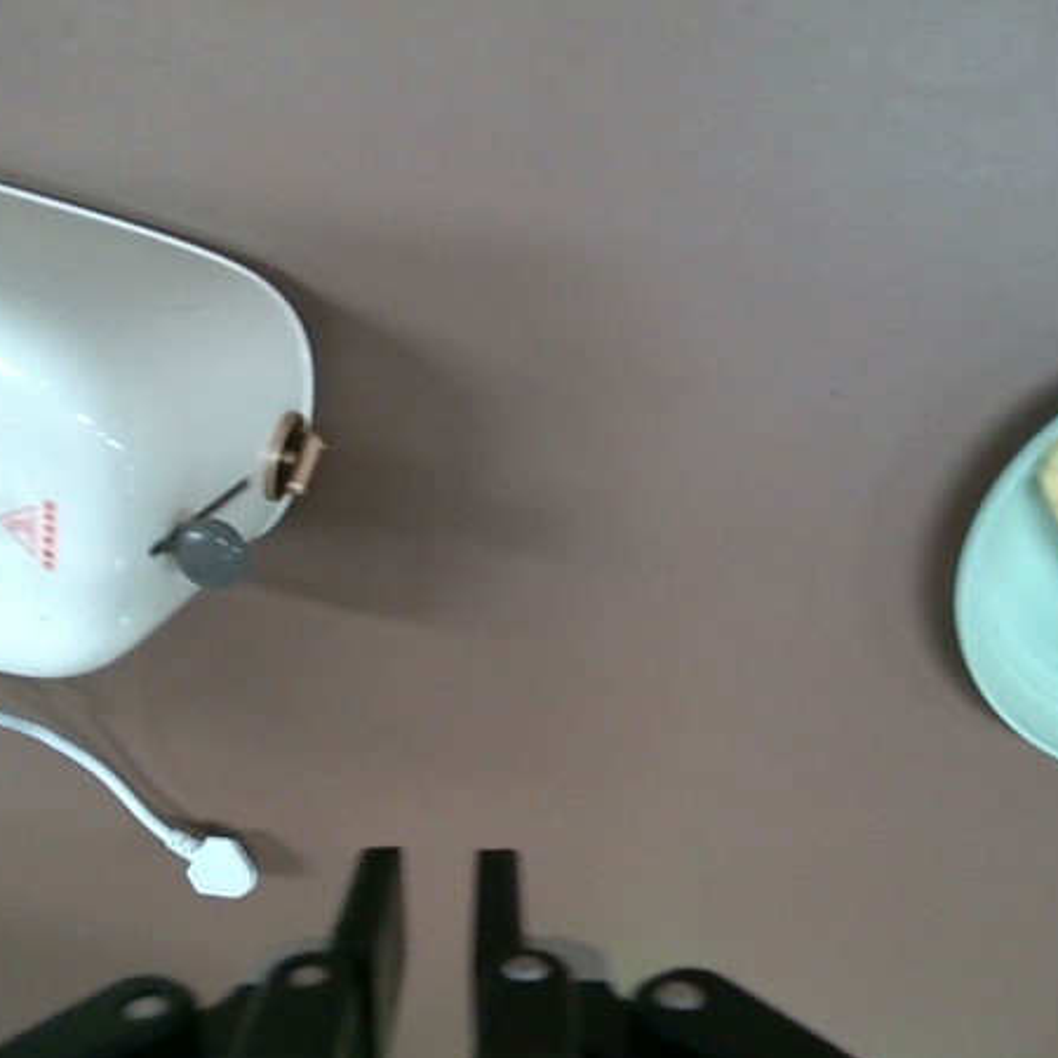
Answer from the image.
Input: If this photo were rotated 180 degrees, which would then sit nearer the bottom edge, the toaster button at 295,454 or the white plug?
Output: the toaster button
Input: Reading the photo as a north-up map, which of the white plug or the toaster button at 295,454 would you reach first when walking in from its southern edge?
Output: the white plug
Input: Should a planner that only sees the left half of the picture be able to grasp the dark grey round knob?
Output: yes
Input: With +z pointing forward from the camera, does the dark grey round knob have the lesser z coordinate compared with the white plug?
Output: yes
